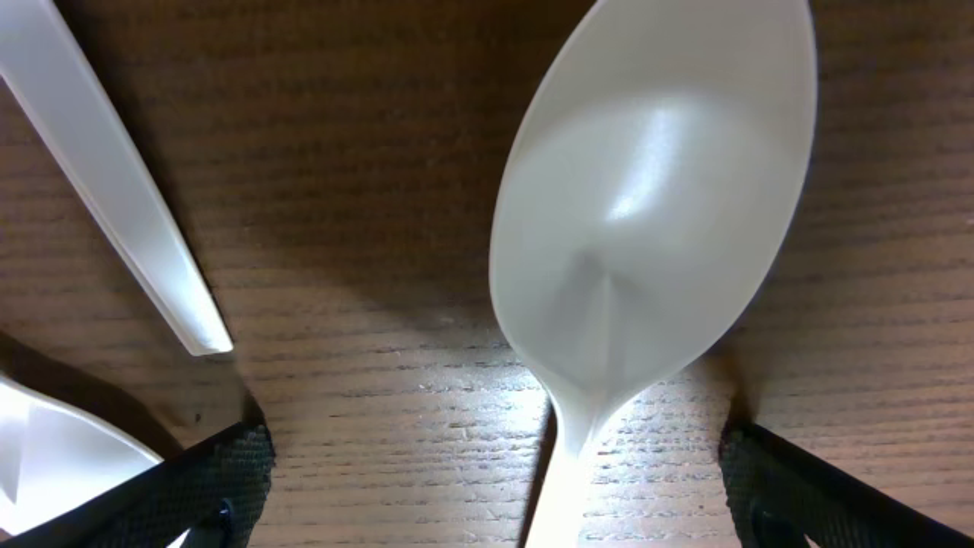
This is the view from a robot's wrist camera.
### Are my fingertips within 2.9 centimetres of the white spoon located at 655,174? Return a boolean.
False

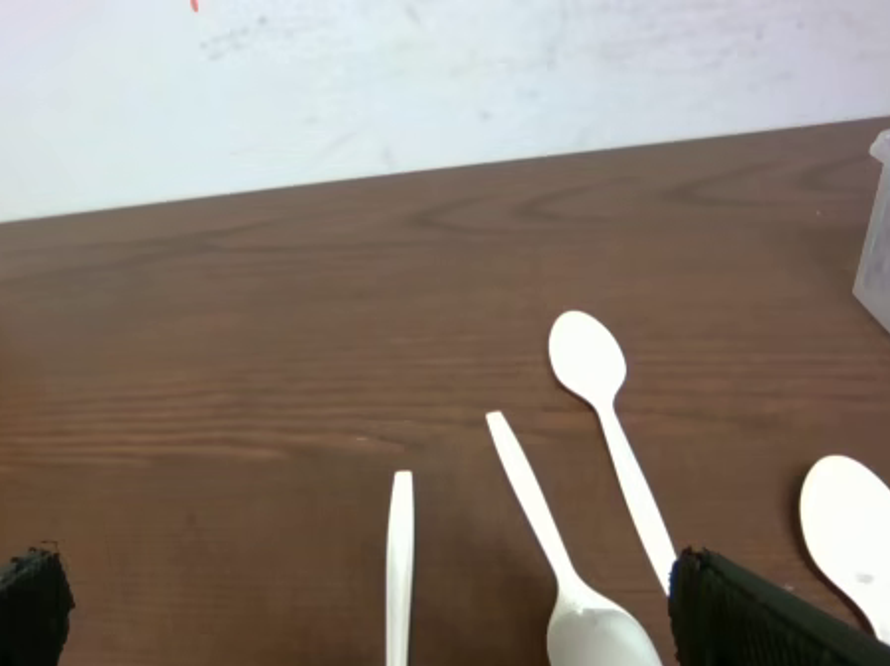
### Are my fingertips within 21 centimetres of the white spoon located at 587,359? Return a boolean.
False

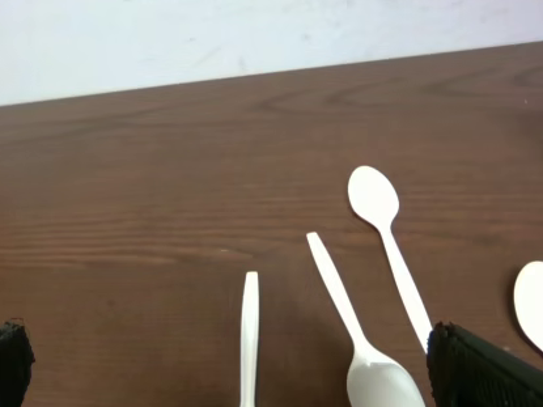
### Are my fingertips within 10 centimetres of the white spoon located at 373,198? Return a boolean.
False

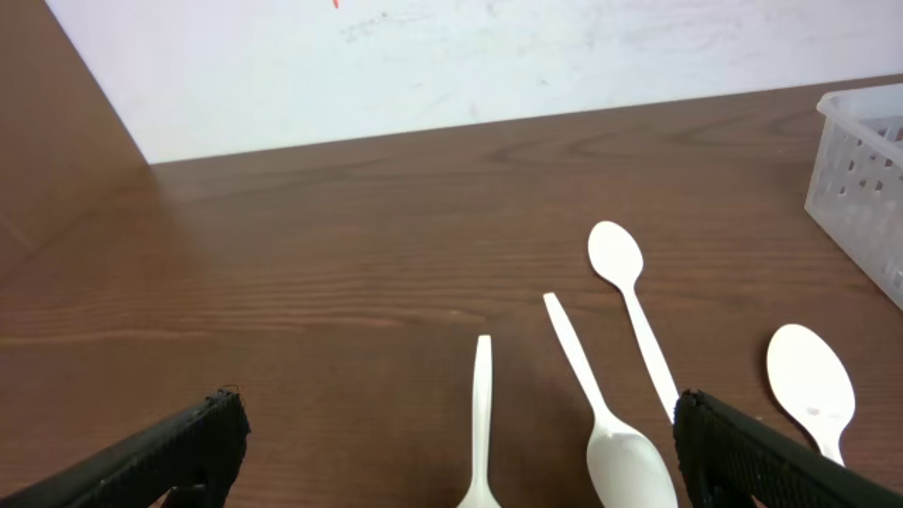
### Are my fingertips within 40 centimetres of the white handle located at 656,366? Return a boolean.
True

